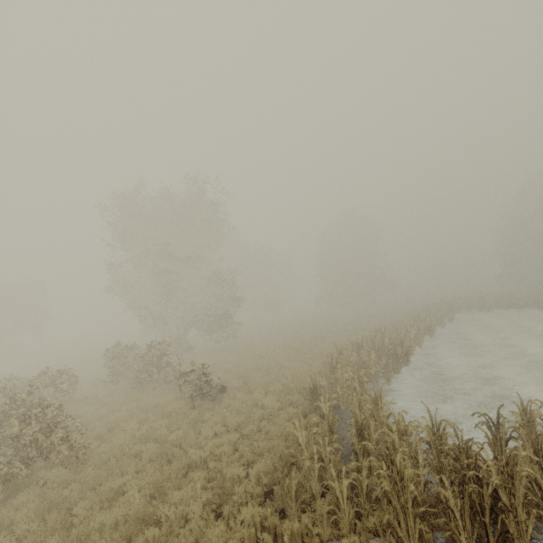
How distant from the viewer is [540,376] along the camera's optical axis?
1280 cm

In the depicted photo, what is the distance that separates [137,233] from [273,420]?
74.9 feet

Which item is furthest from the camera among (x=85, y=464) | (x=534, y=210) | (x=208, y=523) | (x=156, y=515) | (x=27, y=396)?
(x=534, y=210)

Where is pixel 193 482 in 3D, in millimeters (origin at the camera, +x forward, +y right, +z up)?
(7578, -2167, -5885)

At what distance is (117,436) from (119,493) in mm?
3250

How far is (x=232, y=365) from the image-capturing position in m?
19.6

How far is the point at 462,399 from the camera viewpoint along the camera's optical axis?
1131 centimetres

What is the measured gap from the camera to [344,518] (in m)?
5.29

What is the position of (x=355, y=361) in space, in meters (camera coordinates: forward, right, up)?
(14.97, 4.61, -4.98)

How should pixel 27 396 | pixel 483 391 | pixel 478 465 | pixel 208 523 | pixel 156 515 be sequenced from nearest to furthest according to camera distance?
1. pixel 478 465
2. pixel 208 523
3. pixel 156 515
4. pixel 27 396
5. pixel 483 391

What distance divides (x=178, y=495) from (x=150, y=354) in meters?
10.7

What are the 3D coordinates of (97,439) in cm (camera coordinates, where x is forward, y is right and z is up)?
(1095, -700, -679)

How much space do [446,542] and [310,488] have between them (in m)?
3.03

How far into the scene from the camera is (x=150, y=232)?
2622cm

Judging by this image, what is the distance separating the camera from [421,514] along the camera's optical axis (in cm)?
534

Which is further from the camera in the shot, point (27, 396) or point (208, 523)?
point (27, 396)

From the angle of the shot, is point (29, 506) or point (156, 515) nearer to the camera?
point (156, 515)

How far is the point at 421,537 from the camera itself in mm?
4816

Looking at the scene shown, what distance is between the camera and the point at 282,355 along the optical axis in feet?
66.7

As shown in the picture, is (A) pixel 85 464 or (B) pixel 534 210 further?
(B) pixel 534 210

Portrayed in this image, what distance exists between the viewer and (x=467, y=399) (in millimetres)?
11273
